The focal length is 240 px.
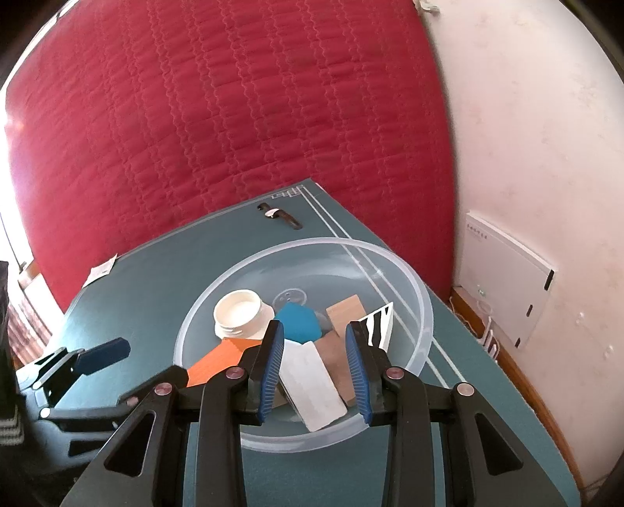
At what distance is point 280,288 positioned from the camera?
0.897 ft

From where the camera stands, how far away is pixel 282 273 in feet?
0.931

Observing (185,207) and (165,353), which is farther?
(185,207)

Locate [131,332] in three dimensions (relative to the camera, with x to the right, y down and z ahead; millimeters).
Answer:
(-269, 100, 273)

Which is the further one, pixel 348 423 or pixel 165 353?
pixel 165 353

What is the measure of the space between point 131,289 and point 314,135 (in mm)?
570

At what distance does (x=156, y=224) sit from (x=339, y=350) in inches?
26.00

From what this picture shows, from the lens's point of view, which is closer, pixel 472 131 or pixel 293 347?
pixel 293 347

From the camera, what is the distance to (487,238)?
645 mm

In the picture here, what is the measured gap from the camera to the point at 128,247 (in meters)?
0.596

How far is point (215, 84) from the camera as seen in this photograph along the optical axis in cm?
44.9

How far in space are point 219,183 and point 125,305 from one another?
39.6 cm

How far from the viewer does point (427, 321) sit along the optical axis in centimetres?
15.5

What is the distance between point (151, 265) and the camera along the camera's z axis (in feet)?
1.475

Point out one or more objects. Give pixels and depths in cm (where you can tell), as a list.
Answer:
- orange card (218,359): 17.1 cm
- clear plastic bowl (425,308)
- white wall box (507,281): 59.2 cm
- paper tag (101,269)
- white cap (238,308): 22.7 cm
- black-and-white striped box (378,322): 16.9 cm

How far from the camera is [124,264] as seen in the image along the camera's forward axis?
508mm

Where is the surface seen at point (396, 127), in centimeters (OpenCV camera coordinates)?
(24.1, -40.0, 58.7)

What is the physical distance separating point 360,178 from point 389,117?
0.208 meters
